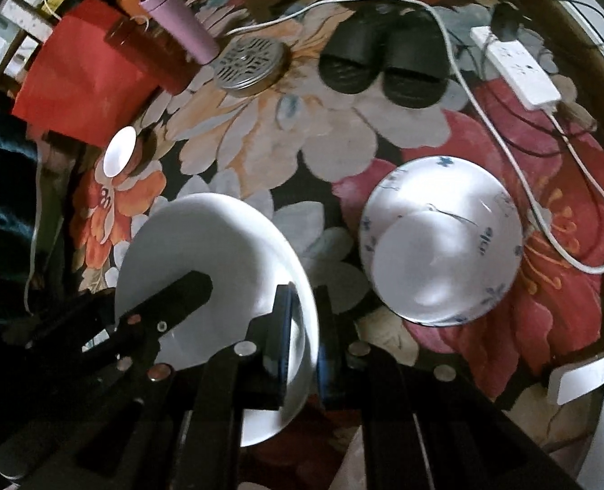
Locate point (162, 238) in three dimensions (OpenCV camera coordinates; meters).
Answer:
(-0.073, -0.003, 0.133)

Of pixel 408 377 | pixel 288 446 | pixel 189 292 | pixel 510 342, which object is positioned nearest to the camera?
pixel 408 377

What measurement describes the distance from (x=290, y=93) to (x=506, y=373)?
0.530 metres

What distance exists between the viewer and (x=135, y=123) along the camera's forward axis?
52.9cm

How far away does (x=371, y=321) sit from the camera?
32.9cm

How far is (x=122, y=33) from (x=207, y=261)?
0.486m

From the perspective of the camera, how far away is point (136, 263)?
130mm

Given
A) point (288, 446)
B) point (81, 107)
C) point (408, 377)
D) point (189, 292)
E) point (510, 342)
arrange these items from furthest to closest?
point (81, 107)
point (288, 446)
point (510, 342)
point (189, 292)
point (408, 377)

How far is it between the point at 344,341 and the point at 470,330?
0.292 metres

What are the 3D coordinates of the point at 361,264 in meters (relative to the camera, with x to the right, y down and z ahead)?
(0.075, 0.025, 0.343)

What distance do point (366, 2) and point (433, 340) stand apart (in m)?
0.615

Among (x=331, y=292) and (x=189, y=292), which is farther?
(x=331, y=292)

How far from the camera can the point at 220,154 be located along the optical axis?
431 mm

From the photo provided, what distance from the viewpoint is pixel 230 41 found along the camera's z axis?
1.558 ft

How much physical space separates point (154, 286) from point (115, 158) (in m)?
0.523

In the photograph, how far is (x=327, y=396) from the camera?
6.8 centimetres

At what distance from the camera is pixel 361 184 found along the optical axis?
35.6 centimetres

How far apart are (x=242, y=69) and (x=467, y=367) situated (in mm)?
571

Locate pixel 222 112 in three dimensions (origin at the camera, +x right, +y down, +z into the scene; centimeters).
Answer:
(-14.4, -24.0, 44.6)

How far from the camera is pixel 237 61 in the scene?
413 millimetres

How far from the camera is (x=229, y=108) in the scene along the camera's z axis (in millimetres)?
442

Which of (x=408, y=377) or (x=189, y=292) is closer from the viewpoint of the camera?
(x=408, y=377)

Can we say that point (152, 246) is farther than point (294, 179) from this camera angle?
No
